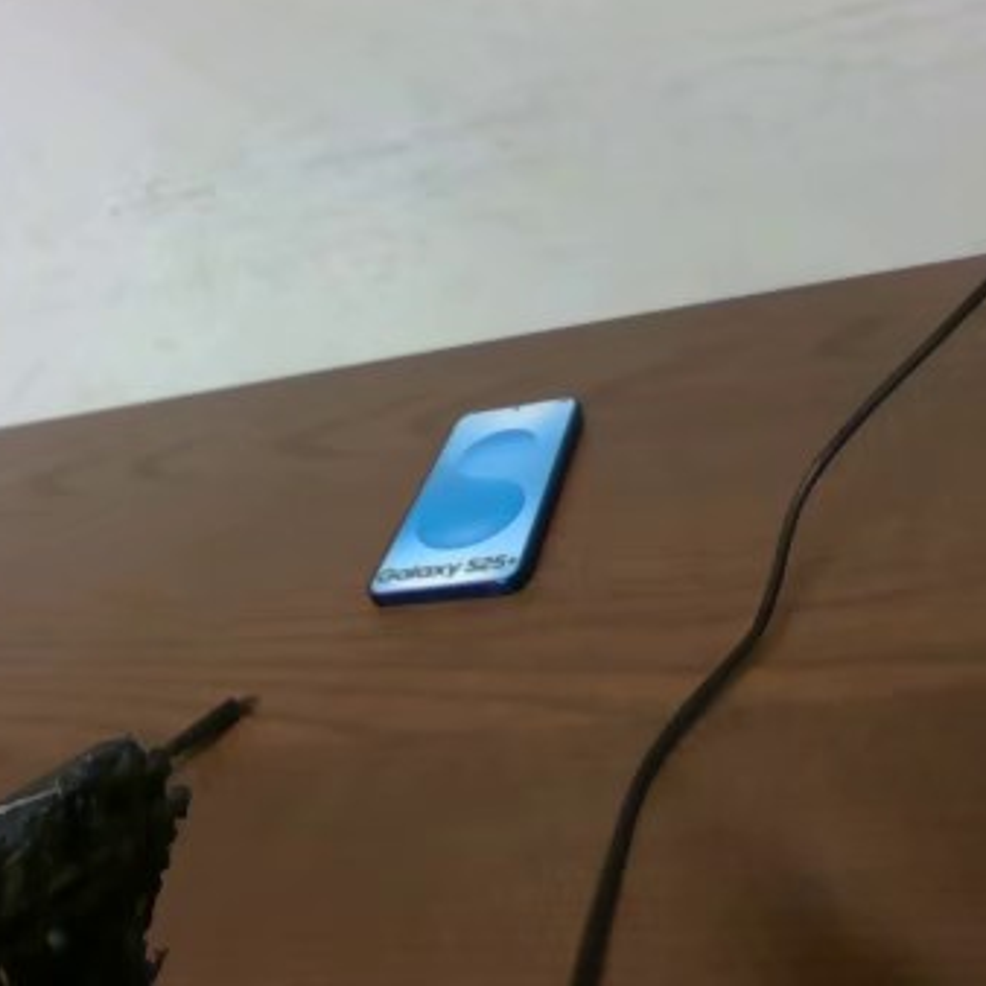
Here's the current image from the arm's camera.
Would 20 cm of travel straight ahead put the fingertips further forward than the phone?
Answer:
no
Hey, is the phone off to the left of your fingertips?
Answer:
yes
